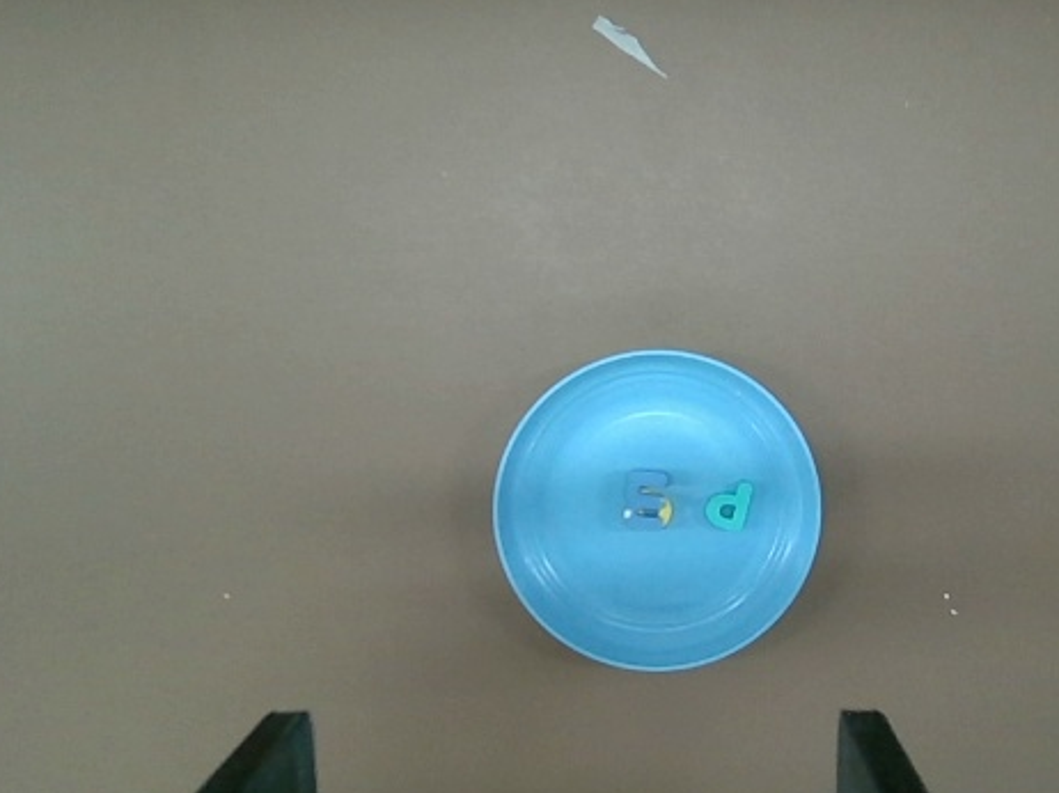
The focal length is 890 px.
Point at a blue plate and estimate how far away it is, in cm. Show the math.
Location: (656, 482)
Edge pixels: (496, 511), (819, 511)
Apparent size = 819 - 496 = 323 px
Real size ≈ 19.6 cm
Depth = focal length * real size / apparent size = 890 * 19.6 / 323 = 54.0 cm
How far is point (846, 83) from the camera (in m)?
0.537
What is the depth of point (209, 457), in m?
0.560
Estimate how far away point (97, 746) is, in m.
0.577
